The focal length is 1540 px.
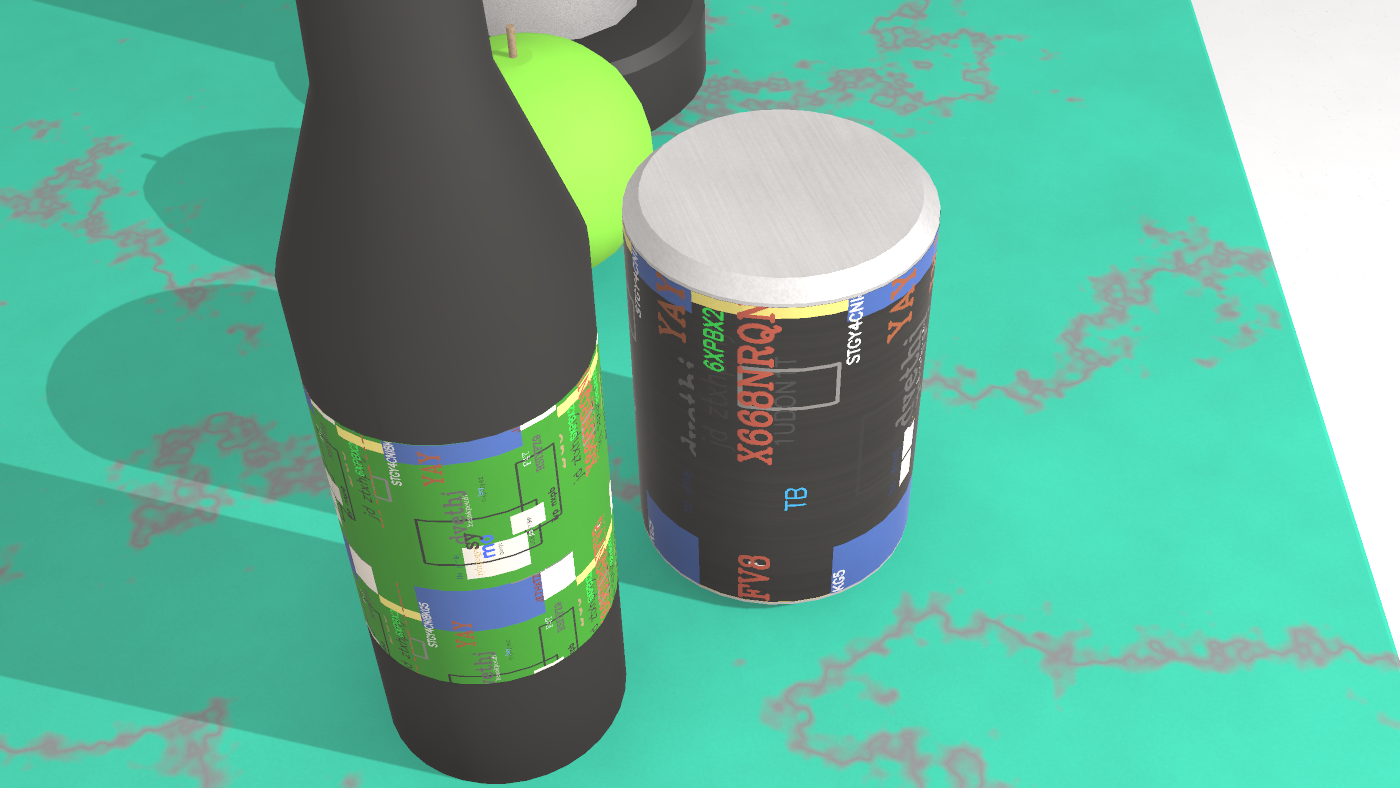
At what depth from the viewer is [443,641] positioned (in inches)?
13.07

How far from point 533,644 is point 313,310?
0.319ft

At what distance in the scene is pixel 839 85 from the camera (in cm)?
59.1

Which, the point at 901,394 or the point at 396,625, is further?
the point at 901,394

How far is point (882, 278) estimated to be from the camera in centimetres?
33.7

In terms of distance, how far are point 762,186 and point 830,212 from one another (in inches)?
0.72

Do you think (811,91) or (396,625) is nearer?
(396,625)

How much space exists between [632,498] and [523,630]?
10.8 centimetres

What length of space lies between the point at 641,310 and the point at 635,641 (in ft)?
0.30

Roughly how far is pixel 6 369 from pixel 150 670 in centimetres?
13.8

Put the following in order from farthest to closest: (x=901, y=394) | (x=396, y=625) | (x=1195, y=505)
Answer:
(x=1195, y=505) > (x=901, y=394) > (x=396, y=625)

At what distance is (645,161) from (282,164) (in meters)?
0.24

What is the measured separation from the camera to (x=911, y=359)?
1.197ft

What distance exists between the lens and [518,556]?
0.32 metres

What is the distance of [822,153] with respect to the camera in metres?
0.37

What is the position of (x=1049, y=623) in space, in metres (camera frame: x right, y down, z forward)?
(0.091, 0.060, 0.401)

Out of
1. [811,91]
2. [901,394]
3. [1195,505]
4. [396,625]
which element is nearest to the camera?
[396,625]

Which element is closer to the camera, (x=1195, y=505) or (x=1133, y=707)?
(x=1133, y=707)

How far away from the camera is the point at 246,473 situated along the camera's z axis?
446 mm

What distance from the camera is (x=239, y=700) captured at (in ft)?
1.27

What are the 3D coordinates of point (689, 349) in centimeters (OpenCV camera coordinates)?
(-0.2, -1.0, 35.0)

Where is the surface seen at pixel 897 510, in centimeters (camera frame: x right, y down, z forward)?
(5.2, 3.0, 40.2)

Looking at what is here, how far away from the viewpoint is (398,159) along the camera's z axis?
0.26m
